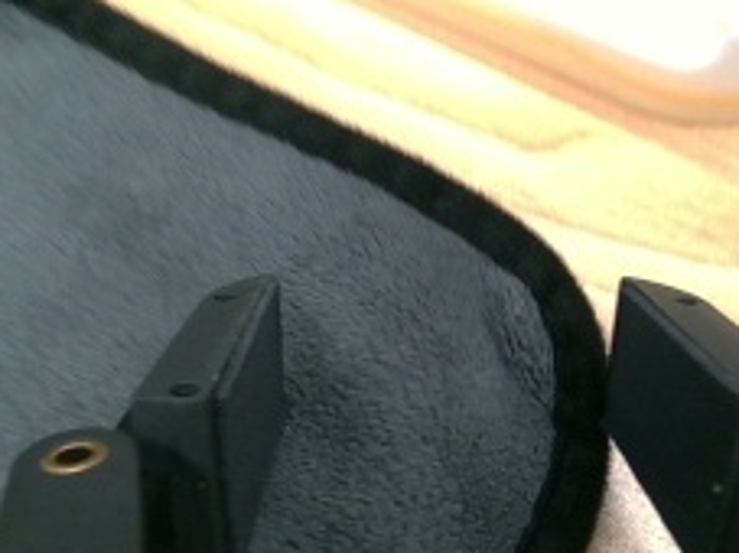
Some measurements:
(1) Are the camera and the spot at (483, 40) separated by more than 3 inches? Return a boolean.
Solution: True
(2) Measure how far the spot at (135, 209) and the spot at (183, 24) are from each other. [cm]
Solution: Approx. 6.2 centimeters.
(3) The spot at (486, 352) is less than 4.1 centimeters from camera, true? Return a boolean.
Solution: False
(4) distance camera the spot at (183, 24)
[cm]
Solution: Approx. 16.3 centimeters.
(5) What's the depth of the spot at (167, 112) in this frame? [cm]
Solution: Approx. 13.6 centimeters.
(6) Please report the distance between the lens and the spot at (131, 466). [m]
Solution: Approx. 0.063 meters.
